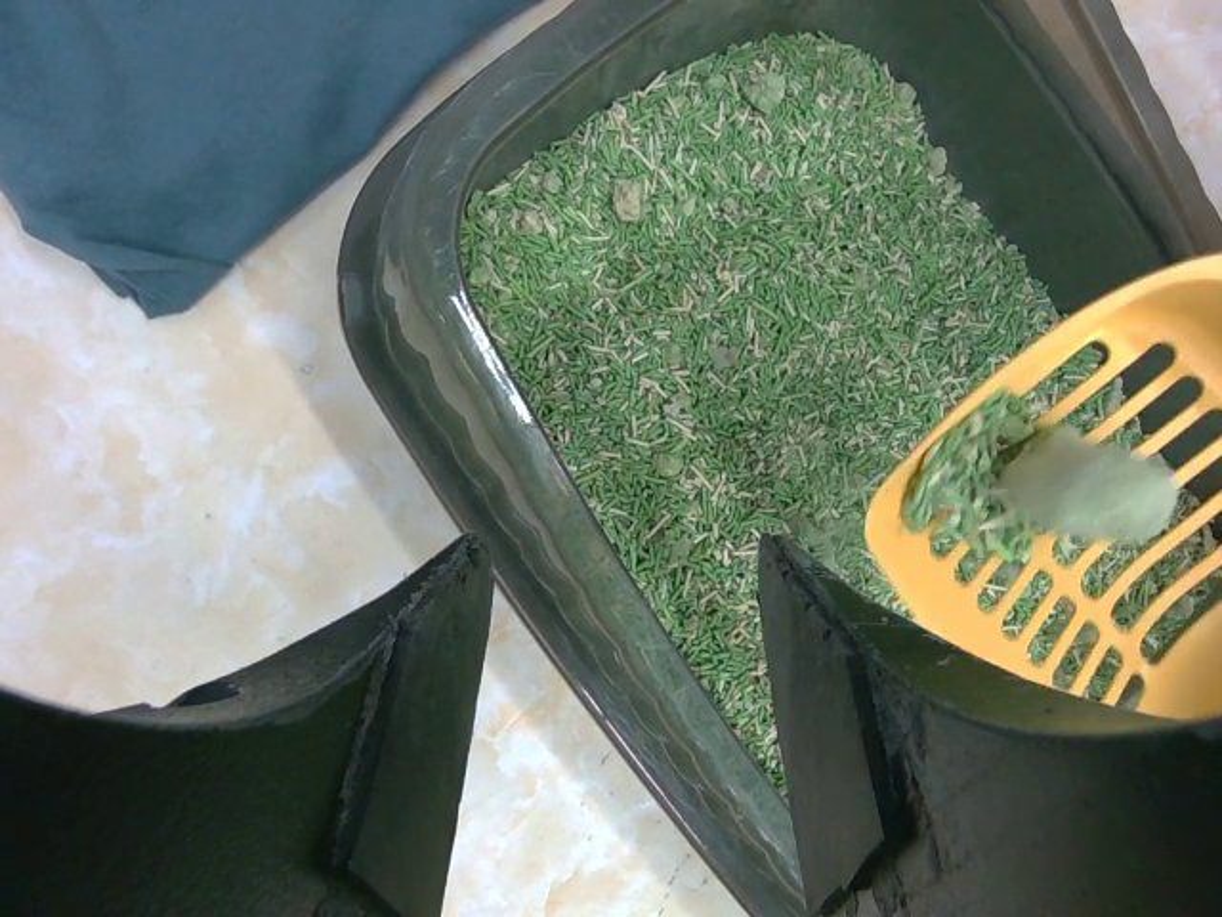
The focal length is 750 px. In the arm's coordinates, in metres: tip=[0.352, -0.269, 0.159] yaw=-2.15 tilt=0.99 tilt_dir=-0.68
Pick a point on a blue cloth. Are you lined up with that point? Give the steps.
Blue cloth: pixel (172, 128)
Going straight down, the gripper lands at: (604, 553)
Gap right in the picture ≈ -0.140 m
Gap up in the picture ≈ 0.140 m
Picture right, in the arm's axes = (cos(yaw), sin(yaw)) = (cos(-2.15), sin(-2.15)) = (-0.547, -0.837)
Picture up, in the arm's axes = (-sin(yaw), cos(yaw)) = (0.837, -0.547)
Move = gap right × picture right + gap up × picture up = -0.140 × (-0.547, -0.837) + 0.140 × (0.837, -0.547) = (0.194, 0.041) m
New position = tip + move = (0.352, -0.269) + (0.194, 0.041) = (0.546, -0.228) m
Distance to move = √(0.194² + 0.041²) = 0.198 m
Lined up (within 0.02 m)? 0.198 ≥ 0.02, so no
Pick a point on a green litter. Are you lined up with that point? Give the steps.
Green litter: pixel (739, 285)
Going straight down, the gripper lands at: (604, 553)
Gap right in the picture ≈ 0.057 m
Gap up in the picture ≈ 0.097 m
Picture right, in the arm's axes = (cos(yaw), sin(yaw)) = (cos(-2.15), sin(-2.15)) = (-0.547, -0.837)
Picture up, in the arm's axes = (-sin(yaw), cos(yaw)) = (0.837, -0.547)
Move = gap right × picture right + gap up × picture up = 0.057 × (-0.547, -0.837) + 0.097 × (0.837, -0.547) = (0.050, -0.101) m
New position = tip + move = (0.352, -0.269) + (0.050, -0.101) = (0.402, -0.370) m
Distance to move = √(0.050² + (-0.101)²) = 0.113 m
Lined up (within 0.02 m)? 0.113 ≥ 0.02, so no
